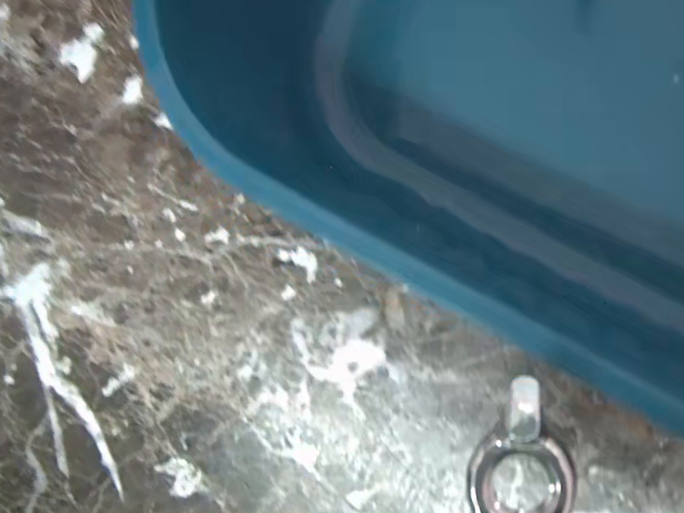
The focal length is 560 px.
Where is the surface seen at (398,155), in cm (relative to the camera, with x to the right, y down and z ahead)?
(1.9, -3.0, 17.8)

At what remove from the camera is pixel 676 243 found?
146 mm

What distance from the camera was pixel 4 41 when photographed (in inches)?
9.75

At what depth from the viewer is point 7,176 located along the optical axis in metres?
0.245

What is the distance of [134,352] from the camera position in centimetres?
22.2

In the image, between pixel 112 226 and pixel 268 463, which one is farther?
pixel 112 226

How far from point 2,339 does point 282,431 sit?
111 mm

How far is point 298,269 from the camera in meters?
0.199

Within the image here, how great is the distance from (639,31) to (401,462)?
0.484ft

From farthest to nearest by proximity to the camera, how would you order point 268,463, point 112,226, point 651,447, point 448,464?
point 112,226 > point 268,463 > point 448,464 > point 651,447

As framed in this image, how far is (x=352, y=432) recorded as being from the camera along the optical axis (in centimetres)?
18.9

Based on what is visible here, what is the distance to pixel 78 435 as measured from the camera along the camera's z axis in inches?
9.02

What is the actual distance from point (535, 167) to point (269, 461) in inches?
4.98

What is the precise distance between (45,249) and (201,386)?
76mm

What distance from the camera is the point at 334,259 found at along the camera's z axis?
0.194 meters

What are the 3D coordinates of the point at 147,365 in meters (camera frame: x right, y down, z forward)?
(-0.063, 0.036, 0.220)

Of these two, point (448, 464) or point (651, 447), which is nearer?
point (651, 447)

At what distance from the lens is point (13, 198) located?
0.799 feet

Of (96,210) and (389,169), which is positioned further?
(96,210)

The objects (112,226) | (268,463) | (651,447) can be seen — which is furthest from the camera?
(112,226)

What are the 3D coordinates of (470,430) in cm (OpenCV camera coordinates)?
(4.1, 5.2, 17.3)

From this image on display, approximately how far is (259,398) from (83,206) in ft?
0.299

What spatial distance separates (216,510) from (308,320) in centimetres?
6.8
